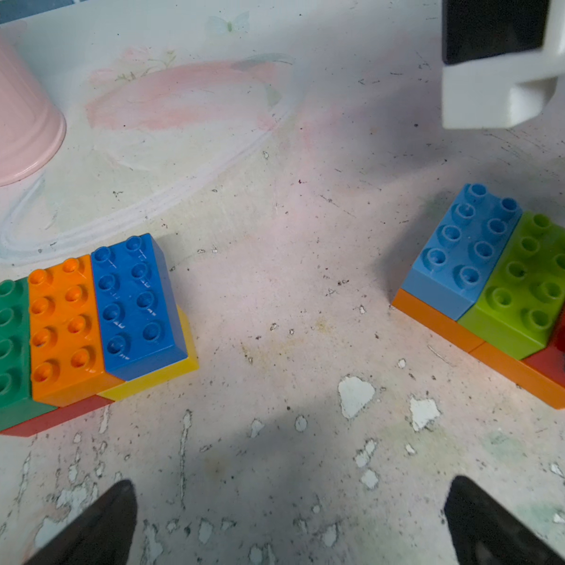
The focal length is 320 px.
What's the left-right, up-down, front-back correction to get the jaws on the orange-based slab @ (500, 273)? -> 9.5 cm right, then 3.4 cm up, then 7.2 cm forward.
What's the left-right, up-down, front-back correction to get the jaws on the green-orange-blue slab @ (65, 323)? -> 10.7 cm left, then 1.2 cm up, then 6.7 cm forward.
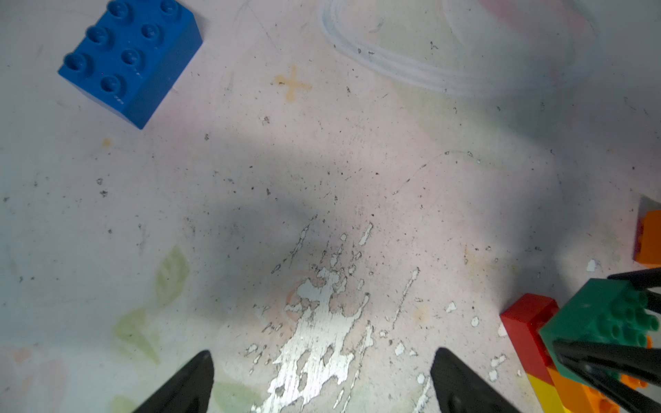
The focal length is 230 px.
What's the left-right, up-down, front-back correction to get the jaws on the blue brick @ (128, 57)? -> 9.9 cm left, then 10.4 cm up, then 7.8 cm forward.
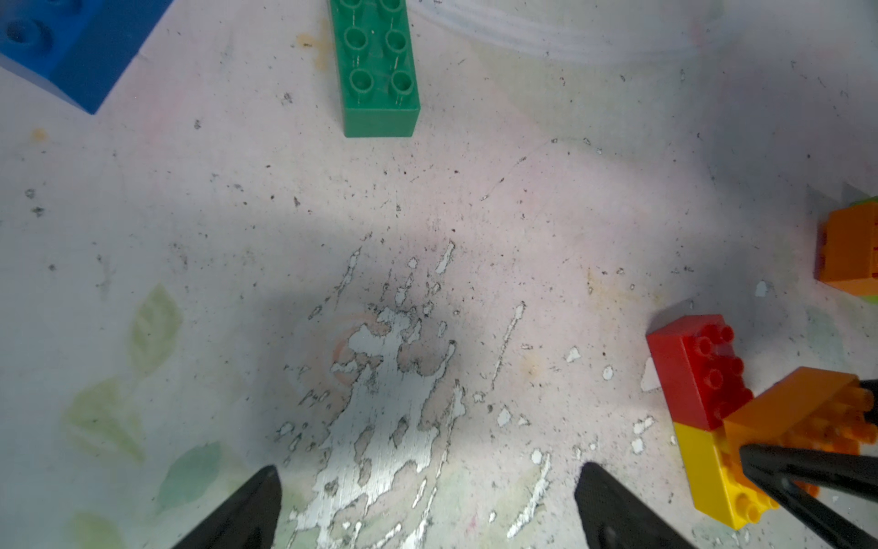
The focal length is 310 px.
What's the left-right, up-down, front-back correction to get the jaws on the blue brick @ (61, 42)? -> 12.1 cm left, then 11.2 cm up, then 6.3 cm forward.
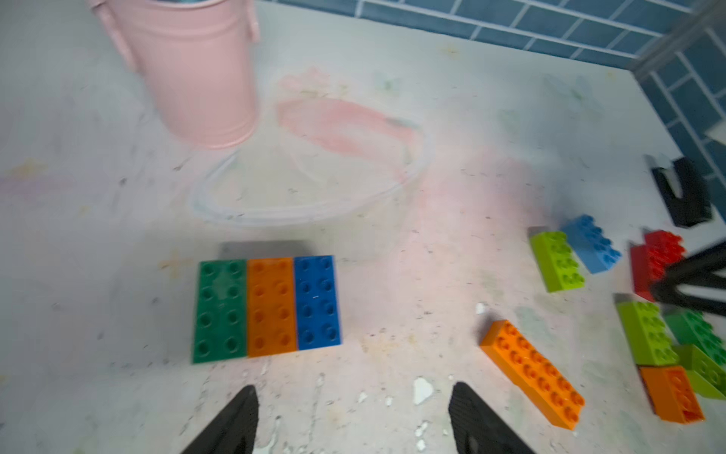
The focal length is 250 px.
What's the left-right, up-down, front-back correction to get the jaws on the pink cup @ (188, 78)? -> 12.7 cm left, then 10.5 cm up, then 16.4 cm forward.
